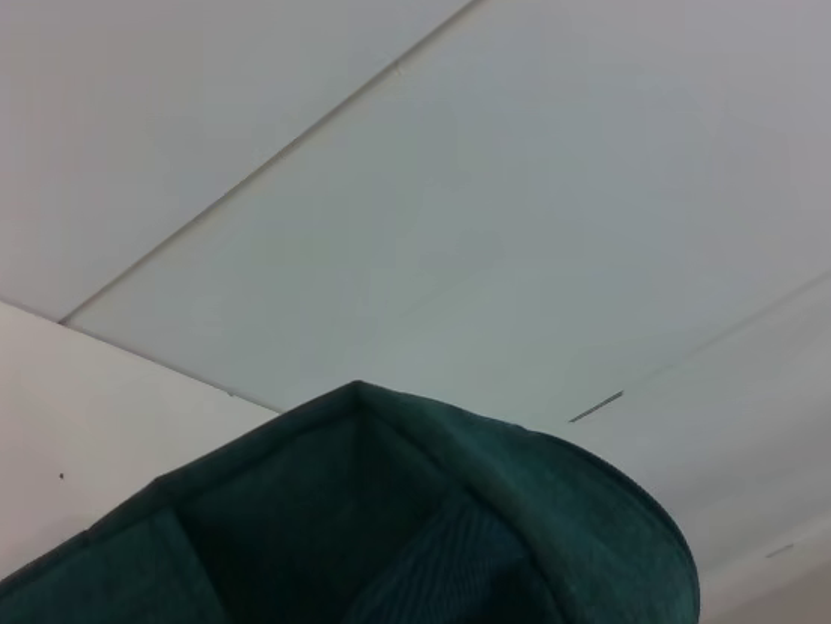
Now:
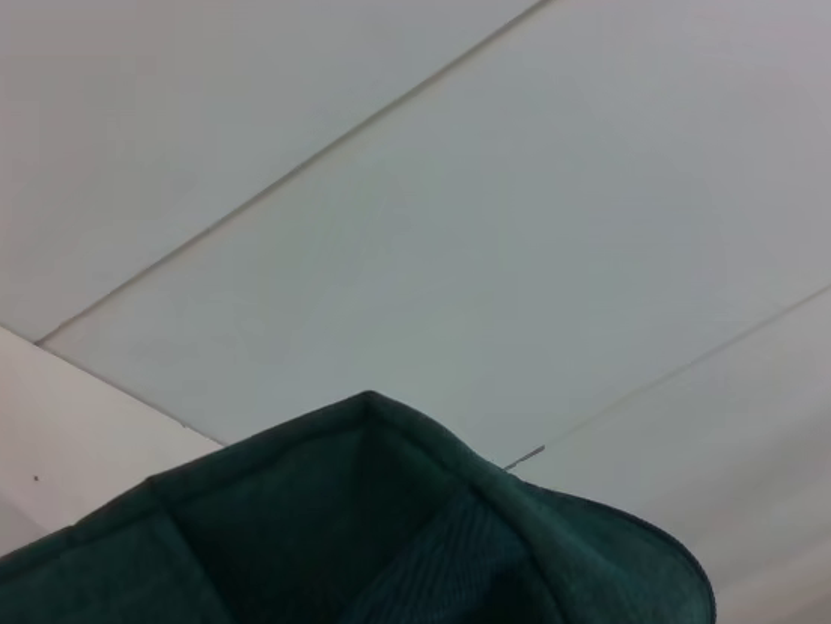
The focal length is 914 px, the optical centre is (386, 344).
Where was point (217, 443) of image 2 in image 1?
[268, 409]
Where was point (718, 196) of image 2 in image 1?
[825, 113]
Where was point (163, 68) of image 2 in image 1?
[156, 15]
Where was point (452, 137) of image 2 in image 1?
[504, 69]
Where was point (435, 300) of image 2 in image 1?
[495, 250]
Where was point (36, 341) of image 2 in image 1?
[60, 320]
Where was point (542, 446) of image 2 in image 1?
[623, 392]
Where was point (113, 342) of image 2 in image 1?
[142, 316]
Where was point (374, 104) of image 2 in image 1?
[408, 37]
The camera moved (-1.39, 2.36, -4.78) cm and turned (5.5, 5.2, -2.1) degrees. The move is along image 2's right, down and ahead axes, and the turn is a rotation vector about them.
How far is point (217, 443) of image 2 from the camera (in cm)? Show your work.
In image 1: (268, 409)
Lens distortion: small
Without the rotation = (268, 409) rotated by (-5.5, -5.2, 2.1) degrees = (176, 494)
Shift in y = 494 - 443 = 51 px
Pixels from centre = 494 - 344 = 150 px
Depth = (focal length × move down - pixels from centre × move ahead) / shift = (914 × 2.36 - 150 × (-4.78)) / 51 = (2157.04 - (-717)) / 51 = 2874.04 / 51 = 56.4 cm
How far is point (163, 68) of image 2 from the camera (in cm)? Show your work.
In image 1: (156, 15)
Lens distortion: small
Without the rotation = (156, 15) rotated by (-5.5, -5.2, 2.1) degrees = (85, 94)
Shift in x = 85 - 163 = -78 px
Pixels from centre = 85 - 386 = -301 px
Depth = (focal length × move right - pixels from centre × move ahead) / shift = (914 × (-1.39) - (-301) × (-4.78)) / (-78) = (-1270.46 - 1438.78) / (-78) = -2709.24 / (-78) = 34.7 cm
